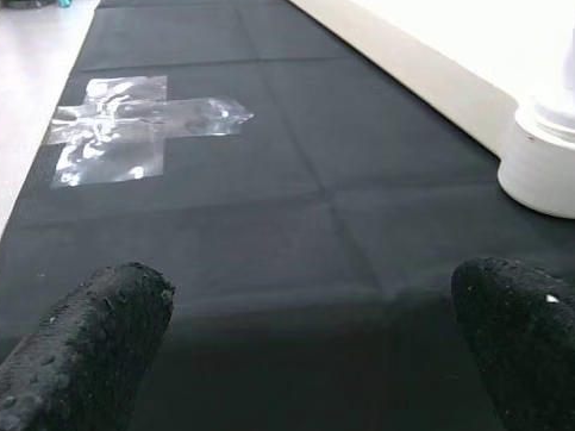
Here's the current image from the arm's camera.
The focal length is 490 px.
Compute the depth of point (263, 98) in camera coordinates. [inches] 13.7 in.
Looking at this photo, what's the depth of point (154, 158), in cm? 27.5 cm.
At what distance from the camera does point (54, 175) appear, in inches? 10.4 in.
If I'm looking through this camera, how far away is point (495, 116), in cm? 27.2 cm.
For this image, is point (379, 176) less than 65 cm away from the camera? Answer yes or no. Yes.
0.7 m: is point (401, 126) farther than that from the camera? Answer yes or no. No.
